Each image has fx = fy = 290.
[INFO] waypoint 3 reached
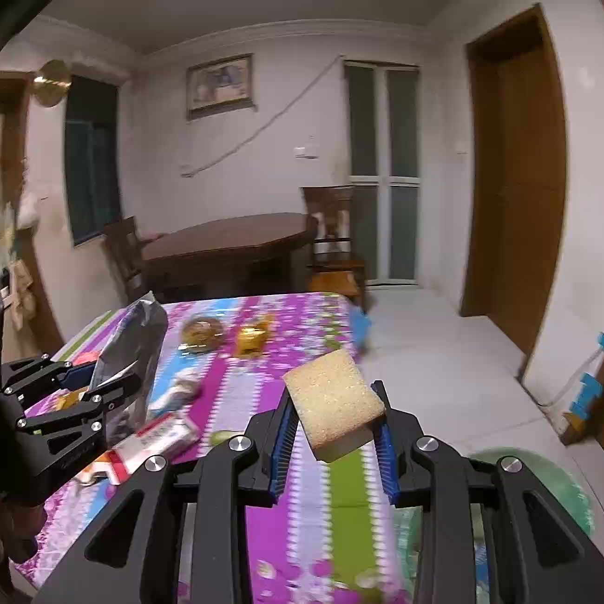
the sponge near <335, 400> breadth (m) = 0.028
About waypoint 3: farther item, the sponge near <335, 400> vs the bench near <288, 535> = bench
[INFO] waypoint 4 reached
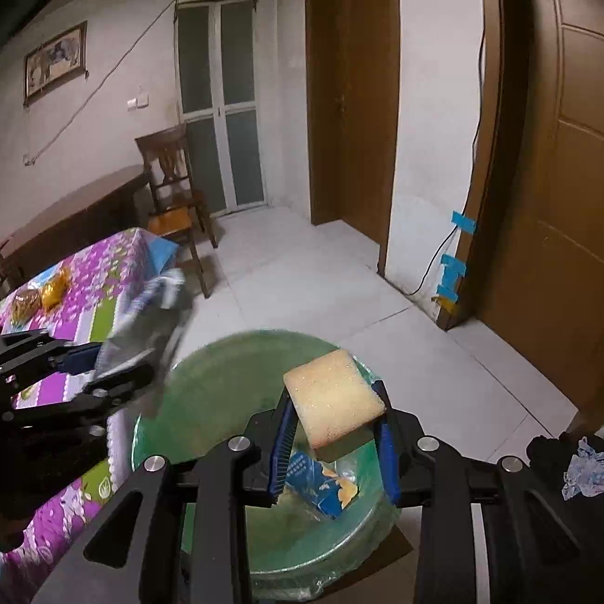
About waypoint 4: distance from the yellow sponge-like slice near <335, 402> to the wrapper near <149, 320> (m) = 0.129
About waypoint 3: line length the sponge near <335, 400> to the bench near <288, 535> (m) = 0.227
